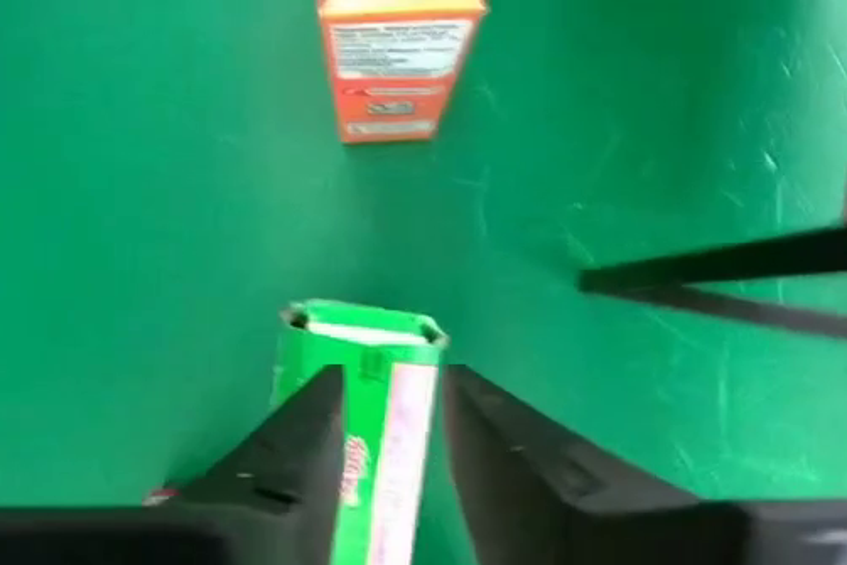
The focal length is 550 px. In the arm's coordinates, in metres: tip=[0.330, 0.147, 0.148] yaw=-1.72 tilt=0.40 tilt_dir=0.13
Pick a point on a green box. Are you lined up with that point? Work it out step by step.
Green box: at (385, 344)
Spot straight below the gripper: (407, 385)
Offset right in the image ≈ -0.005 m
Offset up in the image ≈ 0.009 m
Image right, in the arm's axes = (cos(yaw), sin(yaw)) = (cos(-1.72), sin(-1.72)) = (-0.149, -0.989)
Image up, in the arm's axes = (-sin(yaw), cos(yaw)) = (0.989, -0.149)
Move = offset right * image right + offset up * image up = -0.005 * (-0.149, -0.989) + 0.009 * (0.989, -0.149) = (0.010, 0.004) m
New position = tip + move = (0.330, 0.147) + (0.010, 0.004) = (0.340, 0.151) m
Distance to move = sqrt(0.010^2 + 0.004^2) = 0.011 m
Lined up (within 0.02 m)? 0.011 < 0.02, so yes
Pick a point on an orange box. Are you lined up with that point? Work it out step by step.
Orange box: at (397, 41)
Spot straight below the gripper: (407, 385)
Offset right in the image ≈ -0.004 m
Offset up in the image ≈ 0.092 m
Image right, in the arm's axes = (cos(yaw), sin(yaw)) = (cos(-1.72), sin(-1.72)) = (-0.149, -0.989)
Image up, in the arm's axes = (-sin(yaw), cos(yaw)) = (0.989, -0.149)
Move = offset right * image right + offset up * image up = -0.004 * (-0.149, -0.989) + 0.092 * (0.989, -0.149) = (0.092, -0.010) m
New position = tip + move = (0.330, 0.147) + (0.092, -0.010) = (0.422, 0.137) m
Distance to move = sqrt(0.092^2 + (-0.010)^2) = 0.093 m
Lined up (within 0.02 m)? 0.093 >= 0.02, so no
